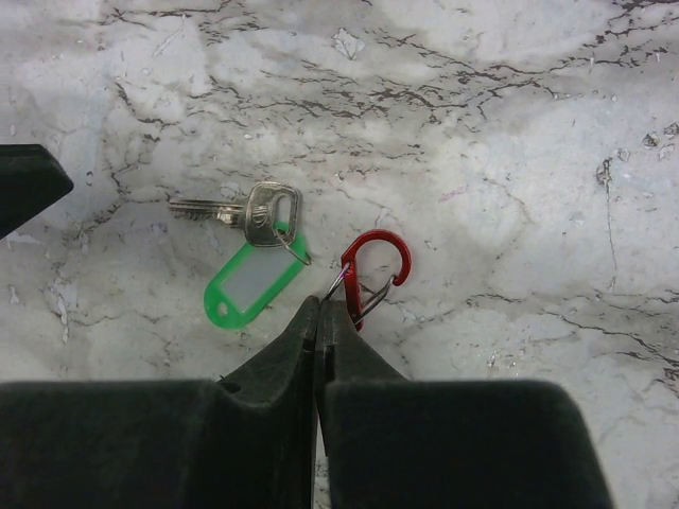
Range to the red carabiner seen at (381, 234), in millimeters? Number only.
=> 151
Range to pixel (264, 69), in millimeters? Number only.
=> 154
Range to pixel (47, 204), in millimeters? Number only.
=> 100
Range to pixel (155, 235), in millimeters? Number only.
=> 166
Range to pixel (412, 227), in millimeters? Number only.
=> 150
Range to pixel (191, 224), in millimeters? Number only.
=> 163
